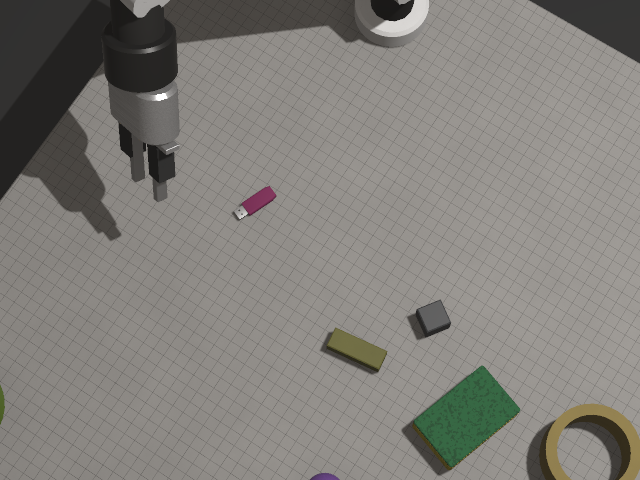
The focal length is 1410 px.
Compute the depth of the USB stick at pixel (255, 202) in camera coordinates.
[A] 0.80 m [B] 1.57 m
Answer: B
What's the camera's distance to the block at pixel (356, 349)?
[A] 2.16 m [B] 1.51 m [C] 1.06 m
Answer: B
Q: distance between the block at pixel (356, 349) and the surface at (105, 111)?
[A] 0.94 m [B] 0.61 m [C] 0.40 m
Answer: C
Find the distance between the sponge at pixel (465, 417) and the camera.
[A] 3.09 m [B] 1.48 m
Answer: B
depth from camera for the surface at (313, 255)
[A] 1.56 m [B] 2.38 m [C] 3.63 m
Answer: A
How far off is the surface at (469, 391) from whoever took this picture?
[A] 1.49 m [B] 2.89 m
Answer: A
